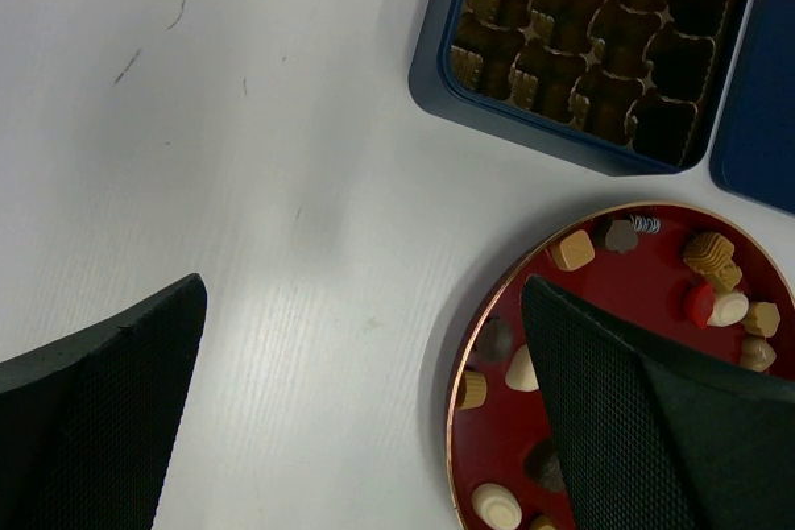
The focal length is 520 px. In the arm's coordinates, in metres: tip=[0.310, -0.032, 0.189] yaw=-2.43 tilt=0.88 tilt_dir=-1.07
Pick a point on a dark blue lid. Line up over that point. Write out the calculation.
Dark blue lid: at (752, 165)
Where the gripper would land: (296, 251)
Gap right in the picture ~ 0.353 m
Gap up in the picture ~ 0.062 m
Picture right, in the arm's axes = (cos(yaw), sin(yaw)) = (cos(-2.43), sin(-2.43)) = (-0.757, -0.653)
Picture up, in the arm's axes = (-sin(yaw), cos(yaw)) = (0.653, -0.757)
Move = gap right * picture right + gap up * picture up = 0.353 * (-0.757, -0.653) + 0.062 * (0.653, -0.757) = (-0.227, -0.277) m
Goal = tip + move = (0.310, -0.032) + (-0.227, -0.277) = (0.083, -0.309) m
Distance to move = sqrt((-0.227)**2 + (-0.277)**2) = 0.358 m
Lined up before the move (within 0.02 m)? 0.358 >= 0.02, so no
